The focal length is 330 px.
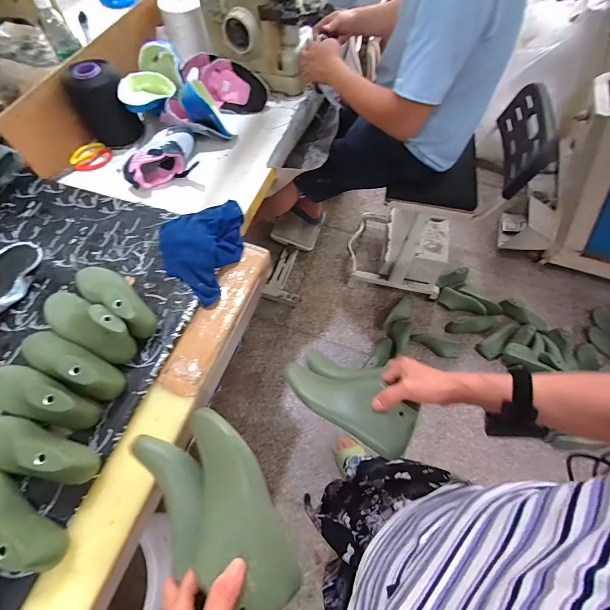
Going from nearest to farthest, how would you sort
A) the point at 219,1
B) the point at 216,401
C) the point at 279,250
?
1. the point at 219,1
2. the point at 216,401
3. the point at 279,250

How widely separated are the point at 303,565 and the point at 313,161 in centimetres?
129.4

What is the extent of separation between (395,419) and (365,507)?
0.773 ft

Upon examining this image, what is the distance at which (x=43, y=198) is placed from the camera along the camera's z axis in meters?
0.804

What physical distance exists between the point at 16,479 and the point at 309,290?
1193mm

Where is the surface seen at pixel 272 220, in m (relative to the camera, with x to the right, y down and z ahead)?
(-0.162, -0.418, 1.639)

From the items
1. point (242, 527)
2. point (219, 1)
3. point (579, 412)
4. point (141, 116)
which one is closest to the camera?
point (242, 527)

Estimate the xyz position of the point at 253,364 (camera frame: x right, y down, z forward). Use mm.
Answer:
(-213, 245, 1368)

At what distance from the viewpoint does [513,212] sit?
72.93 inches

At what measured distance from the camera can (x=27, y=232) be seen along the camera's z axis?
2.481ft

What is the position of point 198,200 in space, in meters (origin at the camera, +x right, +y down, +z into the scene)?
(-0.260, -0.255, 0.802)

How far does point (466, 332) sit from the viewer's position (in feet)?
4.966

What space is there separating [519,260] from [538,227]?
0.617 ft

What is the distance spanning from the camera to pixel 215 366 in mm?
628

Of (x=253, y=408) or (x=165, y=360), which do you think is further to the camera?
(x=253, y=408)

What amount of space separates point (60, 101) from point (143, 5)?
440mm

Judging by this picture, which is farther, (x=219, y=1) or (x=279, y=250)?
(x=279, y=250)

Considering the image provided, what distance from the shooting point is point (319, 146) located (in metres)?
1.040

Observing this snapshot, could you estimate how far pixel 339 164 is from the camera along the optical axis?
110.3 cm

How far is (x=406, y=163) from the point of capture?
103.5cm

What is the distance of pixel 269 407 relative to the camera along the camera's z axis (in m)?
1.284

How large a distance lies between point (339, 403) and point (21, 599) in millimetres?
509

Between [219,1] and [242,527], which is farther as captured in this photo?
[219,1]
